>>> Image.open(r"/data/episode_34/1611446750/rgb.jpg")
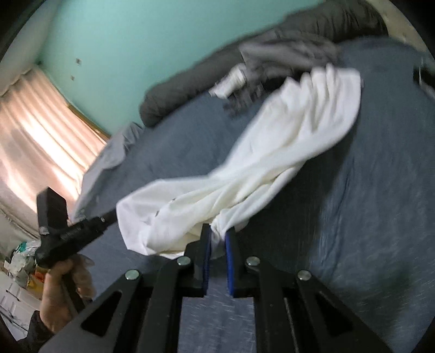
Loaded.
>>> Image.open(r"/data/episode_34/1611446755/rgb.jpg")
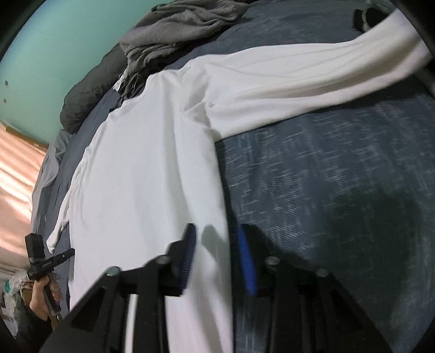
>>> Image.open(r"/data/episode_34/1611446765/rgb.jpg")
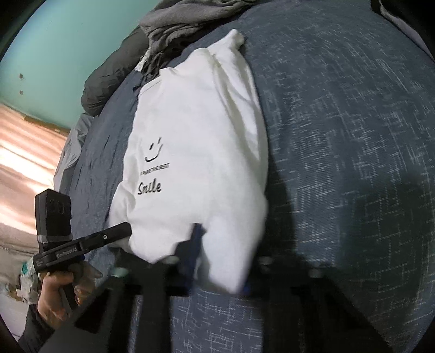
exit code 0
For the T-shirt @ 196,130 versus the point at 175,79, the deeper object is the point at 175,79.
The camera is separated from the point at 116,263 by 20.8 centimeters.
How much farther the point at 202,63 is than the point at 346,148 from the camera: 8.1 centimeters.
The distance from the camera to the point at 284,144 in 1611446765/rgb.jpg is 10.6 centimeters.
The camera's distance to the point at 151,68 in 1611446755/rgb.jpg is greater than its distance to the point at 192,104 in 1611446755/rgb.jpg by 13.6 centimeters.
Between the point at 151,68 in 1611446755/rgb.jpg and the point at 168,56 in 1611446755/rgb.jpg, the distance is 4.9 centimeters.
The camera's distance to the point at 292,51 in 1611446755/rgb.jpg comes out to 11.4 centimeters.
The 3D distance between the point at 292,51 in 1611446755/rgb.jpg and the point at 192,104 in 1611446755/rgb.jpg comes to 12.5 centimeters.
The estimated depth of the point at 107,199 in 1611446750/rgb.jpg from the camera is 69.8 centimeters.
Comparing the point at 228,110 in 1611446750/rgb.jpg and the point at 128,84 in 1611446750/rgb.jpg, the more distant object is the point at 128,84 in 1611446750/rgb.jpg.
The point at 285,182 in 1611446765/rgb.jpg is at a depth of 9.9 centimeters.
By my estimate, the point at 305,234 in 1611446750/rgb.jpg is 16.6 centimeters from the camera.
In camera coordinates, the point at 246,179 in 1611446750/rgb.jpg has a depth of 13.7 centimeters.
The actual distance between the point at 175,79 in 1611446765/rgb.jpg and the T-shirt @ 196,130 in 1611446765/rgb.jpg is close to 11.6 centimeters.
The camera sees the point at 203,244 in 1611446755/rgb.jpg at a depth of 11.1 centimeters.
